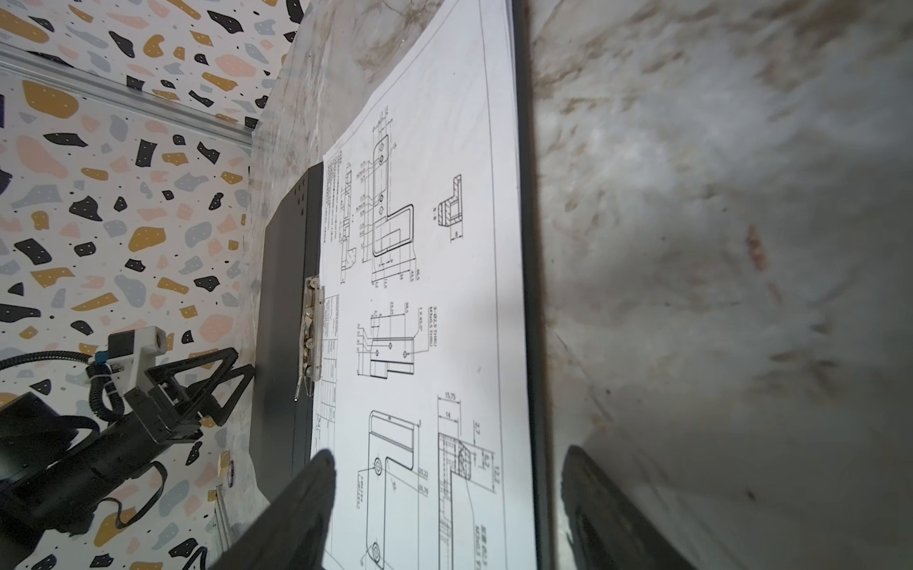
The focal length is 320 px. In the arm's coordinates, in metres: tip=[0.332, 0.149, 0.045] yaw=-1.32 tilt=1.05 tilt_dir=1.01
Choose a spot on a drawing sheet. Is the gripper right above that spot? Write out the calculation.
Drawing sheet: pixel (420, 390)
Going straight down, the gripper lands at: (510, 446)
Error right in the picture ≈ -0.053 m
Error up in the picture ≈ 0.015 m
Picture right, in the arm's axes = (cos(yaw), sin(yaw)) = (cos(-1.32), sin(-1.32)) = (0.248, -0.969)
Picture up, in the arm's axes = (-sin(yaw), cos(yaw)) = (0.969, 0.248)
Move = error right * picture right + error up * picture up = -0.053 * (0.248, -0.969) + 0.015 * (0.969, 0.248) = (0.001, 0.055) m
New position = tip + move = (0.332, 0.149) + (0.001, 0.055) = (0.333, 0.204) m
Distance to move = sqrt(0.001^2 + 0.055^2) = 0.055 m
Lined up (within 0.02 m)? 0.055 >= 0.02, so no
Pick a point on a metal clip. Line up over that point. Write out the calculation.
Metal clip: pixel (312, 307)
Going straight down, the gripper lands at: (510, 446)
Error right in the picture ≈ -0.210 m
Error up in the picture ≈ 0.070 m
Picture right, in the arm's axes = (cos(yaw), sin(yaw)) = (cos(-1.32), sin(-1.32)) = (0.248, -0.969)
Picture up, in the arm's axes = (-sin(yaw), cos(yaw)) = (0.969, 0.248)
Move = error right * picture right + error up * picture up = -0.210 * (0.248, -0.969) + 0.070 * (0.969, 0.248) = (0.016, 0.221) m
New position = tip + move = (0.332, 0.149) + (0.016, 0.221) = (0.348, 0.370) m
Distance to move = sqrt(0.016^2 + 0.221^2) = 0.222 m
Lined up to begin with (within 0.02 m)? 0.222 >= 0.02, so no
